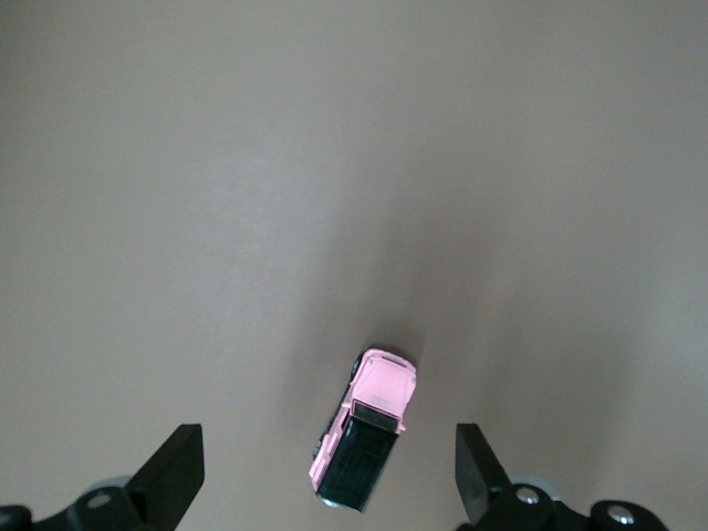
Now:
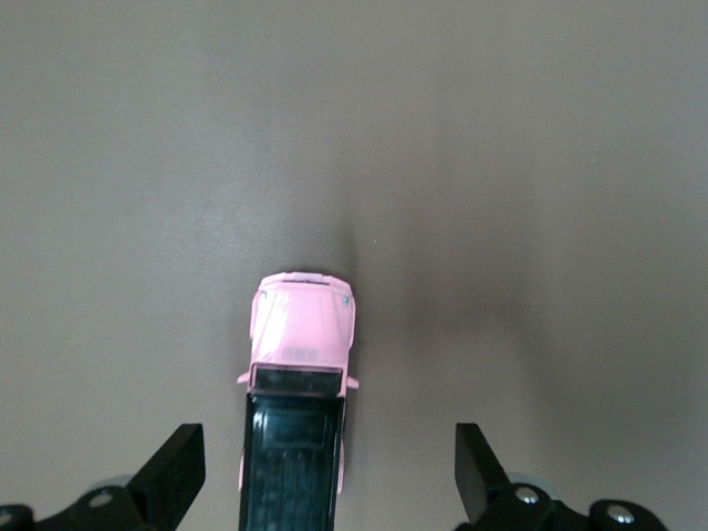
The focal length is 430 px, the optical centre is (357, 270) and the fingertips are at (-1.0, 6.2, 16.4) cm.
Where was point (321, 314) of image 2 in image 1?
[397, 383]
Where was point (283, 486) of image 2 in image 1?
[350, 471]
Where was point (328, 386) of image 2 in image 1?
[390, 425]
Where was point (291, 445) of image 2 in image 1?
[361, 450]
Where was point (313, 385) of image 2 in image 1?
[382, 422]
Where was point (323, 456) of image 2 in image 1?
[377, 462]
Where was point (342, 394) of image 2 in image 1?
[398, 432]
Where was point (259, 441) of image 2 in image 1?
[345, 443]
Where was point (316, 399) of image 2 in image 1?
[383, 431]
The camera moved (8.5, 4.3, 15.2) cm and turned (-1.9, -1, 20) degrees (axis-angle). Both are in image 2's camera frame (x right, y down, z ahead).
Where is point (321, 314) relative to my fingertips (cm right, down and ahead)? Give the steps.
Same point in image 1: (397, 383)
Lens distortion: small
Corrected for the turn = (397, 383) rotated by (1.9, 1, -20) degrees = (438, 347)
Parallax in x = 438 - 321 = 117 px
Pixels from centre = 438 - 357 = 81 px
Depth = (focal length × move right - pixels from centre × move ahead) / parallax = (430 × 8.5 - 81 × 15.2) / 117 = (3655 - 1231.2) / 117 = 2423.8 / 117 = 20.7 cm
Right of the camera = (x - centre x) × depth / focal length = (321 - 357) × 20.7 / 430 = -1.7 cm
Down from the camera = (y - centre y) × depth / focal length = (314 - 270) × 20.7 / 430 = 2.1 cm
From the fingertips = (right, down, depth) - fingertips = (-1.7, 2.1, 20.7) - (-1.0, 6.2, 16.4) = (-0.7, -4.1, 4.3) cm
If I closed now, would that point be between the fingertips? no
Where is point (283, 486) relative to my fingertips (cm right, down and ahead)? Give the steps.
Same point in image 1: (350, 471)
Lens distortion: small
Corrected for the turn = (350, 471) rotated by (1.9, 1, -20) degrees = (423, 444)
Parallax in x = 423 - 283 = 140 px
Pixels from centre = 423 - 357 = 66 px
Depth = (focal length × move right - pixels from centre × move ahead) / parallax = (430 × 8.5 - 66 × 15.2) / 140 = (3655 - 1003.2) / 140 = 2651.8 / 140 = 18.9 cm
Right of the camera = (x - centre x) × depth / focal length = (283 - 357) × 18.9 / 430 = -3.3 cm
Down from the camera = (y - centre y) × depth / focal length = (486 - 270) × 18.9 / 430 = 9.5 cm
From the fingertips = (right, down, depth) - fingertips = (-3.3, 9.5, 18.9) - (-1.0, 6.2, 16.4) = (-2.3, 3.3, 2.5) cm
If I closed now, would that point be between the fingertips? no
